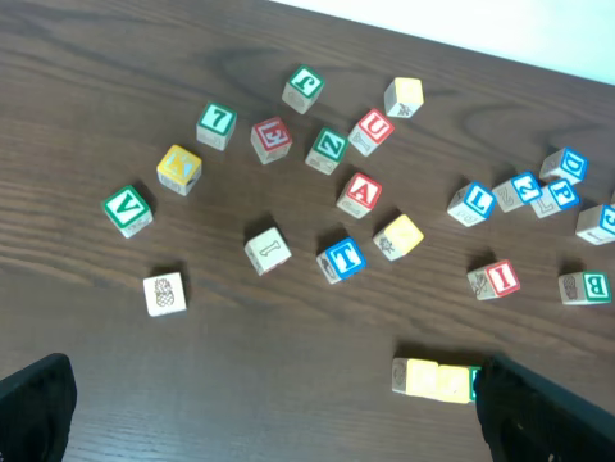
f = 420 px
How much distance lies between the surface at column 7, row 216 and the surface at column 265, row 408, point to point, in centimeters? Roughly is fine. Approx. 29 cm
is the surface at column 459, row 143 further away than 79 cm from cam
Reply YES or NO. NO
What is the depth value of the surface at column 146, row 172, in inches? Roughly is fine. Approx. 15 in
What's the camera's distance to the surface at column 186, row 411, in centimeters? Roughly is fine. Approx. 34 cm
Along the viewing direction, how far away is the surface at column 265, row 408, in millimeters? Approx. 360 mm
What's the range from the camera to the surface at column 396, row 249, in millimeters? Approx. 404 mm
